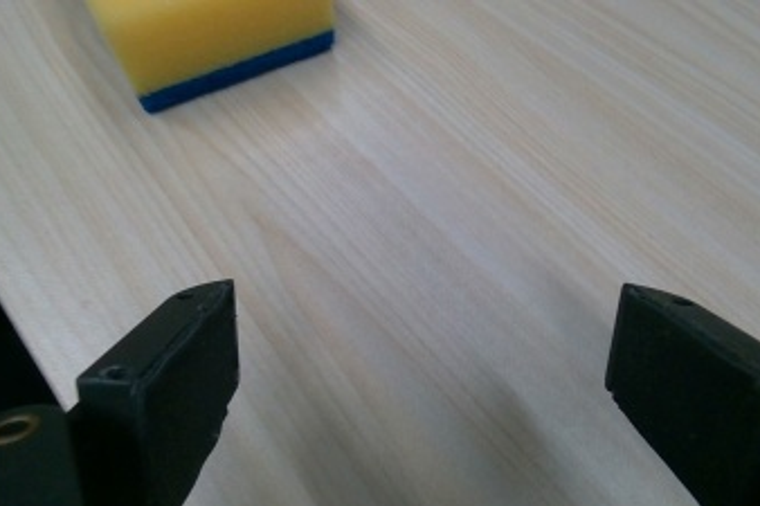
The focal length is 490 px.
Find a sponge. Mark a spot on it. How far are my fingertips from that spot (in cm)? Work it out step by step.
Where the fingertips would meet: at (413, 298), depth: about 11.2 cm
Sponge: at (192, 46), depth: about 14.2 cm
Forward = object depth - fingertip depth = 14.2 - 11.2 = 3.0 cm
Right of the fingertips: about -6.2 cm
Down from the fingertips: about -7.2 cm
Total distance = sqrt(forward^2 + right^2 + down^2) = sqrt(3.0^2 + (-6.2)^2 + (-7.2)^2) = 10.0 cm
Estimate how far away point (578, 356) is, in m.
0.132
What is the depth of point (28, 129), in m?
0.154
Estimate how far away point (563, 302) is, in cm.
13.9
